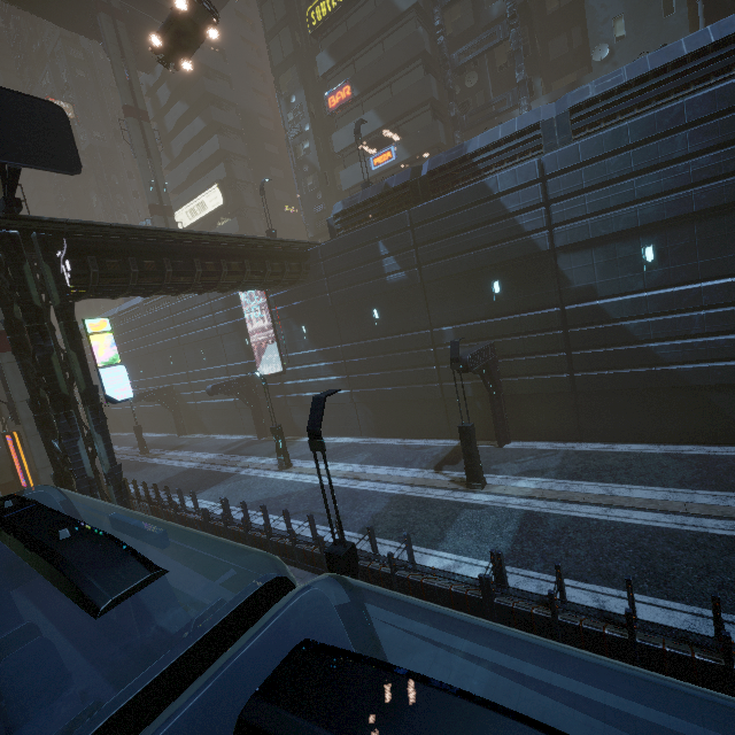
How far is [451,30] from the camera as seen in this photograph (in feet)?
87.0

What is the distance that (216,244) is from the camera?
55.8 feet

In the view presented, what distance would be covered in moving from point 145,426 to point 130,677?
138ft

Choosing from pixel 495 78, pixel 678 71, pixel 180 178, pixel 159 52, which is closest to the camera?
pixel 678 71

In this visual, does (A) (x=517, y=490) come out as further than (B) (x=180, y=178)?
No

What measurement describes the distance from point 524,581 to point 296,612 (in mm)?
8082

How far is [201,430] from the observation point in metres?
33.9

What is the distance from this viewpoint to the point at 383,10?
1023 inches

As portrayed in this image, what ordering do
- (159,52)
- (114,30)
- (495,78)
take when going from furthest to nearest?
(114,30) → (495,78) → (159,52)

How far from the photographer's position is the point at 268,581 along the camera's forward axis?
3.37 m

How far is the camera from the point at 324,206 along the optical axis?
34.0m

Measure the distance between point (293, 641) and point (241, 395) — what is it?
25286 mm

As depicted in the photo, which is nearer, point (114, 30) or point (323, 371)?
point (323, 371)

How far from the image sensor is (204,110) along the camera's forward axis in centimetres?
4103

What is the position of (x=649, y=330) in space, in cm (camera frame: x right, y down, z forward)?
(1051, -139, 1370)

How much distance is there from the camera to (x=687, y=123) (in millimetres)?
12008

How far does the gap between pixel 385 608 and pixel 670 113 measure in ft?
57.5

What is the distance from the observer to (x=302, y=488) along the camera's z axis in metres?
17.2

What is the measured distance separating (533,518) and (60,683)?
11306 millimetres

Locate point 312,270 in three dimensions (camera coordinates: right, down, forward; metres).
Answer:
(-3.29, -5.85, 22.16)

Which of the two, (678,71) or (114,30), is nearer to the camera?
(678,71)

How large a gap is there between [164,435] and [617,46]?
46.2 m

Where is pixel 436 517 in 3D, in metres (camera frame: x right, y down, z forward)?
(2.37, 5.11, 12.52)
